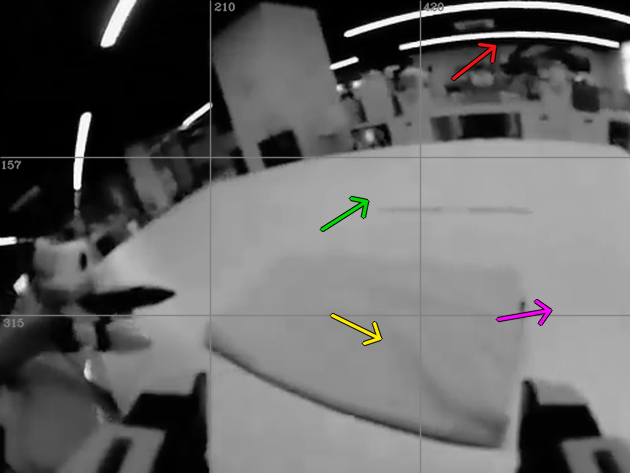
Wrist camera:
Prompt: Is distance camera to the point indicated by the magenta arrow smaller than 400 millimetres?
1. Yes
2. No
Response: 1

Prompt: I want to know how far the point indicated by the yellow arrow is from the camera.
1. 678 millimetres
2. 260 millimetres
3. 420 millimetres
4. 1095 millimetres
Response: 2

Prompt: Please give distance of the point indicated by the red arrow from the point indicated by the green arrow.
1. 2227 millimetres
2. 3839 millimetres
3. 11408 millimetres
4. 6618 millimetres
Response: 4

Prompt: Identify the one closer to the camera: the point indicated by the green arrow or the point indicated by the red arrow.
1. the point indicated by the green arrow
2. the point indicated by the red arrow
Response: 1

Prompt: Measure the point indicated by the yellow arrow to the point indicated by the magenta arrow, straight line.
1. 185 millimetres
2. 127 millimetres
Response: 1

